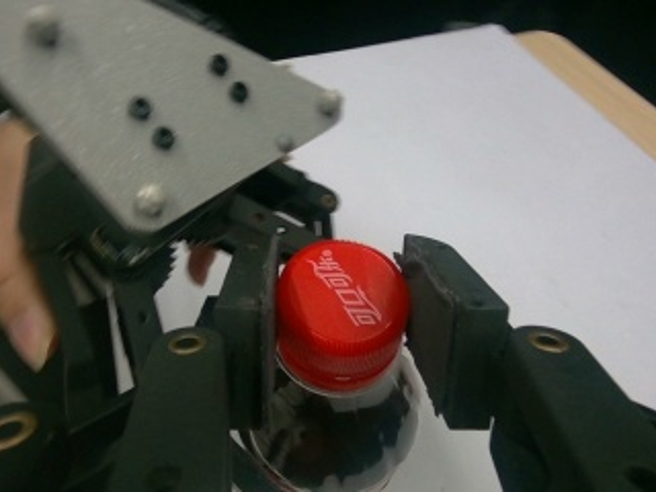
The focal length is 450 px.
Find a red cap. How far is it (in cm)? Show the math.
Location: (341, 288)
Opposite edges: (343, 242), (343, 390)
Size in the image = 390 - 242 = 148 px
True size ≈ 3.1 cm
Depth = focal length * true size / size in the image = 450 * 3.1 / 148 = 9.4 cm
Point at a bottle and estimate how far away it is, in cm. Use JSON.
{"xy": [333, 443], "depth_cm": 12.5}
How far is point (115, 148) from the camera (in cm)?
8.8
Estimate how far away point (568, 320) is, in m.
0.313
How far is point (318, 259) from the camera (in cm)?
9.5
